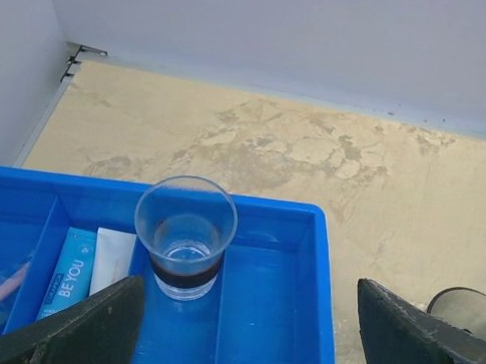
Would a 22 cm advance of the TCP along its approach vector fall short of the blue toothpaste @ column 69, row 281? nope
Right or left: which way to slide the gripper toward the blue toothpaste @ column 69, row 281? left
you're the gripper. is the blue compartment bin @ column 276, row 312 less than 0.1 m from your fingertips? nope
